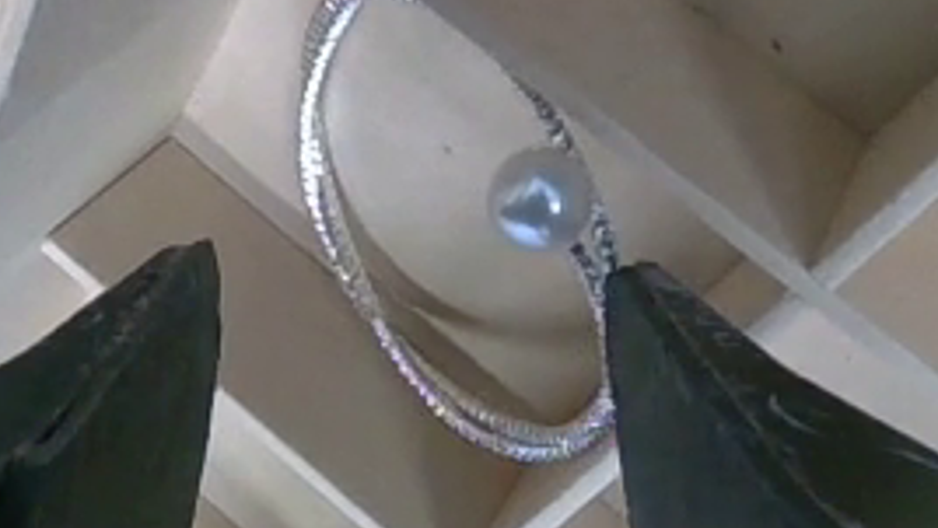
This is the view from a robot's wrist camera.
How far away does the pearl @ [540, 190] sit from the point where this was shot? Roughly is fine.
About 0.19 m.
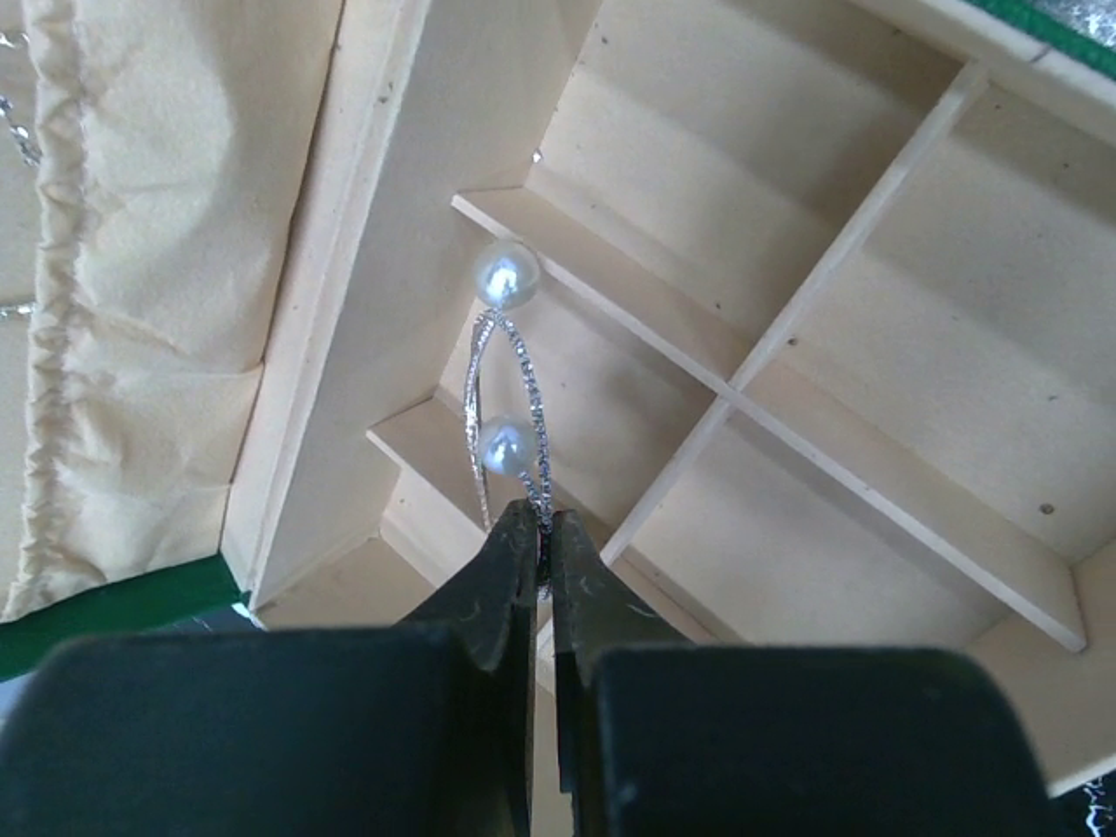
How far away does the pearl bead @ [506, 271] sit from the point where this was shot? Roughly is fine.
About 0.15 m.
